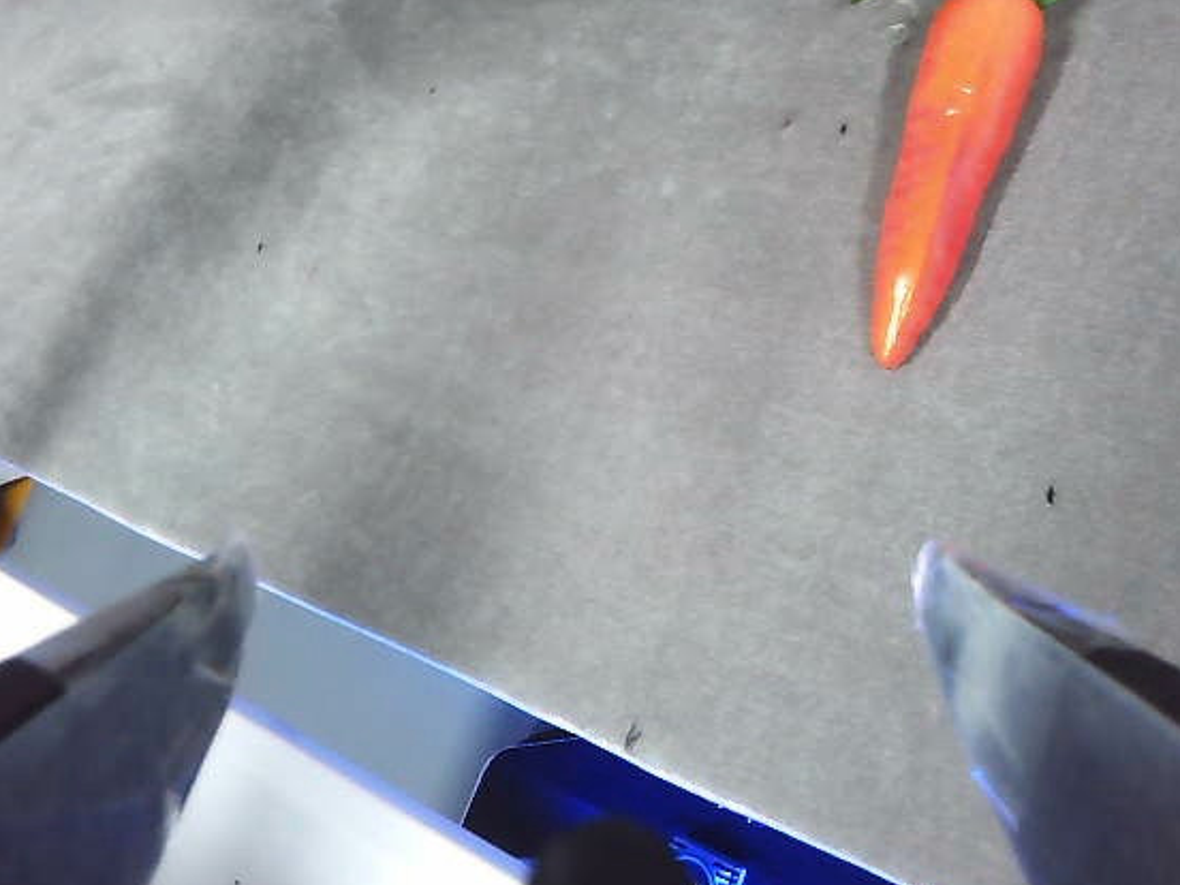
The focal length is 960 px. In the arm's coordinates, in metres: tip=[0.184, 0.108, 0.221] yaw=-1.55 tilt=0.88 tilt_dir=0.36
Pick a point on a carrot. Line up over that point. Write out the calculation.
Carrot: at (984, 45)
Where the gripper would land: (834, 729)
Gap right in the picture ≈ 0.081 m
Gap up in the picture ≈ 0.218 m
Picture right, in the arm's axes = (cos(yaw), sin(yaw)) = (cos(-1.55), sin(-1.55)) = (0.021, -1.000)
Picture up, in the arm's axes = (-sin(yaw), cos(yaw)) = (1.000, 0.021)
Move = gap right × picture right + gap up × picture up = 0.081 × (0.021, -1.000) + 0.218 × (1.000, 0.021) = (0.220, -0.076) m
Target = tip + move = (0.184, 0.108) + (0.220, -0.076) = (0.404, 0.032) m
Length of the move = √(0.220² + (-0.076)²) = 0.233 m
Lined up already (within 0.02 m)? 0.233 ≥ 0.02, so no
